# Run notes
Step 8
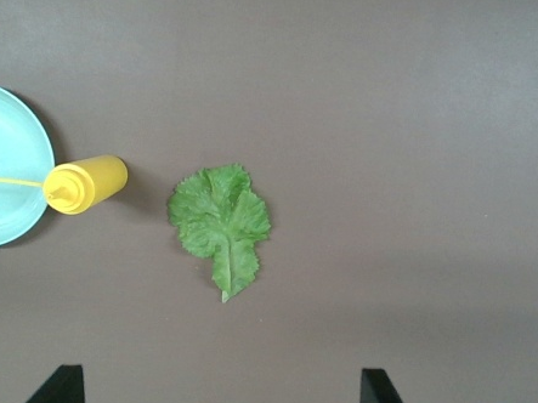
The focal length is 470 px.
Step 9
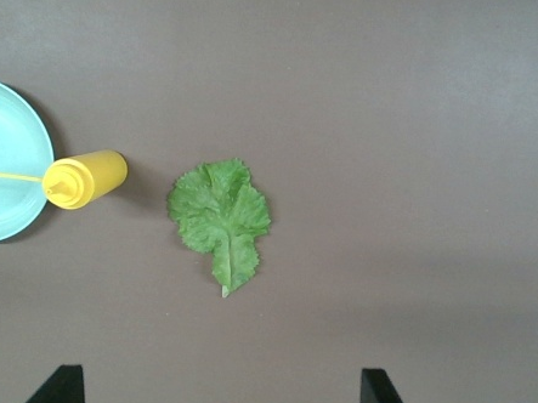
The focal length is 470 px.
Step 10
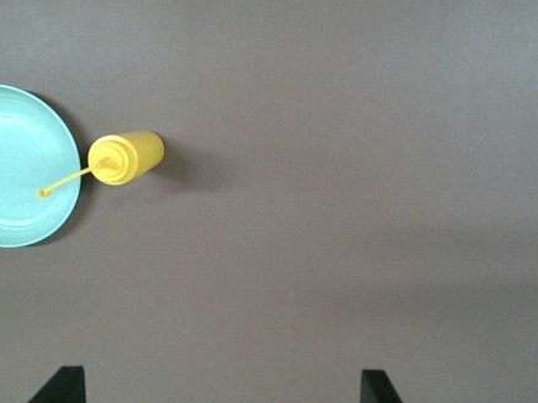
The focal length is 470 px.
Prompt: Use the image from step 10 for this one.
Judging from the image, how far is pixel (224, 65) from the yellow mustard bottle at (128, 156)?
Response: Looks like 18.7 cm.

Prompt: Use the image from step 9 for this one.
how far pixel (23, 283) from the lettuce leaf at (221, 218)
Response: Just about 27.1 cm.

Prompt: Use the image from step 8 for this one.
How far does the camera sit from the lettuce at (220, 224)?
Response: That's 57.3 cm.

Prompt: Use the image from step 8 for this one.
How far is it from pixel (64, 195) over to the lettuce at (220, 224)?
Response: approx 20.1 cm

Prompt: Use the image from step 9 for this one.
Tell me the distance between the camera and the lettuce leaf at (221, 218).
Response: Approximately 57.2 cm.

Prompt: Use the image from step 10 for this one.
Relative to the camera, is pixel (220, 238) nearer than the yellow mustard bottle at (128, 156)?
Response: No.

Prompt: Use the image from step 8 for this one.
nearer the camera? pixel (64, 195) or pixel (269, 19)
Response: The nearer one is pixel (64, 195).

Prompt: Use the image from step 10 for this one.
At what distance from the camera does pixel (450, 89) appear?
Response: I'd say 56.8 cm.

